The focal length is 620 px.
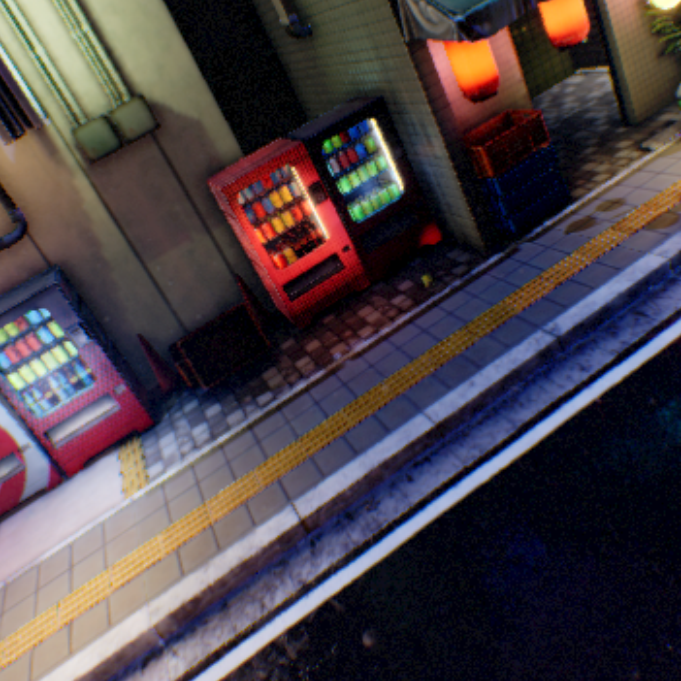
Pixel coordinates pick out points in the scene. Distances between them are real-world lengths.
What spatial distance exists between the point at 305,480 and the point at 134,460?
247cm

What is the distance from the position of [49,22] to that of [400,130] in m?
4.26

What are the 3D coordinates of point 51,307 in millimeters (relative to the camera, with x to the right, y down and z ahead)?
(-3125, -384, 6581)

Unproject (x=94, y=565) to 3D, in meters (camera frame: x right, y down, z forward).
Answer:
(-2.28, 2.02, 5.97)

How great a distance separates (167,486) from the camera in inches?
255

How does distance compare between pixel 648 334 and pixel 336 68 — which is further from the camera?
pixel 336 68

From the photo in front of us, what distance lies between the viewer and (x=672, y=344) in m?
5.40

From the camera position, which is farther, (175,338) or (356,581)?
(175,338)

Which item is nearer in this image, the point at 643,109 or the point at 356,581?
the point at 356,581

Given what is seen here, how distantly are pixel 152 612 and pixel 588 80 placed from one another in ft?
35.2

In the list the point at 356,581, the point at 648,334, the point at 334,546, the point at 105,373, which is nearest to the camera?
the point at 356,581

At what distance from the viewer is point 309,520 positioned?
5368 mm

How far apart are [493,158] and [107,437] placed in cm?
553

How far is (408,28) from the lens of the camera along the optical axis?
20.0ft

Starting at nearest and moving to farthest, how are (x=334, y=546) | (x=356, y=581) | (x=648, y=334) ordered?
(x=356, y=581) < (x=334, y=546) < (x=648, y=334)

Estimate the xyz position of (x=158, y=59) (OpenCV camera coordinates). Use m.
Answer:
(-2.17, -3.36, 6.89)

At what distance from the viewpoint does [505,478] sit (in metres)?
5.06

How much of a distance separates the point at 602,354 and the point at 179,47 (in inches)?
224

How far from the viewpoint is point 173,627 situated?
521 cm

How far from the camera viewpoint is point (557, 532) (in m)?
4.52

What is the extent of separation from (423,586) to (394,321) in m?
3.19

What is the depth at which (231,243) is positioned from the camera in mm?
8057

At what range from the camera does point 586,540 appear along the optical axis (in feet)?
14.4
